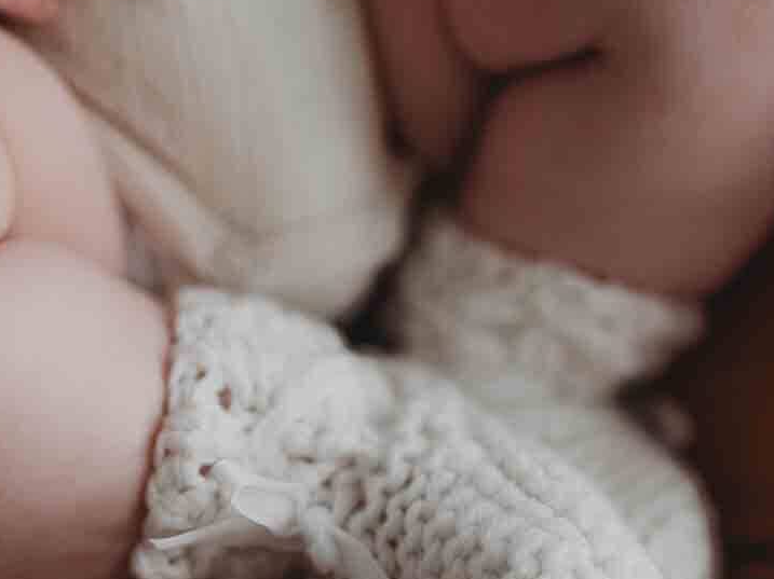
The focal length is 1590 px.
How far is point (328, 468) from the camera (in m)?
0.279
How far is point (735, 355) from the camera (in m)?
0.324
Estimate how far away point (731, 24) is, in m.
0.268
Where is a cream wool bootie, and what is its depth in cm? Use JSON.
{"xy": [403, 532], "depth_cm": 27.0}
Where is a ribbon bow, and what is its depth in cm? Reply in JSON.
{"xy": [335, 559], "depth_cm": 26.9}
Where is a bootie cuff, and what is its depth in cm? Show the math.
Position in the image: (529, 321)
Edges: (397, 293), (678, 352)
Apparent size = √((678 − 397)² + (352 − 293)²) = 287 px
Physical size ≈ 5.7 cm
Depth = focal length × physical size / apparent size = 1590 × 5.7 / 287 = 31.6 cm
